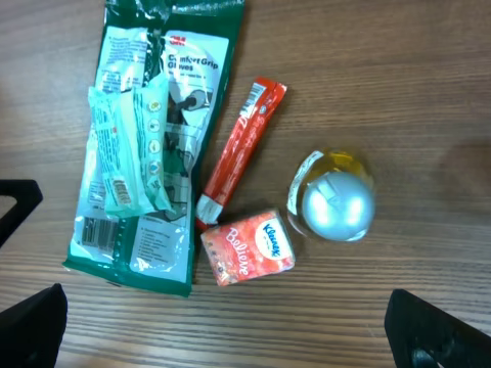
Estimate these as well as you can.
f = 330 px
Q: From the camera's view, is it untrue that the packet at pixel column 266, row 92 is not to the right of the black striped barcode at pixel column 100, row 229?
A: yes
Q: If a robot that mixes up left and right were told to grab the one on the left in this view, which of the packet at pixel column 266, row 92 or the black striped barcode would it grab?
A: the packet
